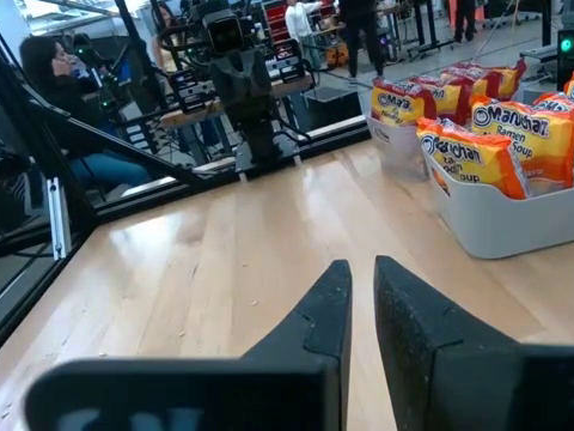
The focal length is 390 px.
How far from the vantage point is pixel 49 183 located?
2.300 feet

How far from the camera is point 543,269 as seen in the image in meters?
0.309

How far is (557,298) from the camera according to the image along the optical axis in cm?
27.9

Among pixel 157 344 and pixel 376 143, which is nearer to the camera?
pixel 157 344

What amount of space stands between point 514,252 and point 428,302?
0.312 m

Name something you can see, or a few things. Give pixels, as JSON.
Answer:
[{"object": "person", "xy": [50, 60]}]

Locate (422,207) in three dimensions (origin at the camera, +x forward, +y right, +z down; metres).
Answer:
(0.457, 0.164, -0.009)

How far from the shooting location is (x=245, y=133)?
2.349 ft

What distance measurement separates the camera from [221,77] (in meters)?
0.530

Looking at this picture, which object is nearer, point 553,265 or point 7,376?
point 553,265

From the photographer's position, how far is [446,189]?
1.180 ft

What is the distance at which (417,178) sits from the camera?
524 mm

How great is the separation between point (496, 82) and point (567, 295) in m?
0.327

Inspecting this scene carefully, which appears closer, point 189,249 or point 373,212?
point 373,212

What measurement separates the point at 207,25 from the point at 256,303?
1.265ft

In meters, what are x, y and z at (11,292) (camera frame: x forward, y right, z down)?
(0.590, -0.396, 0.111)

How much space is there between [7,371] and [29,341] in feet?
0.142

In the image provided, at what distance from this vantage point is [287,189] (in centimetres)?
63.1
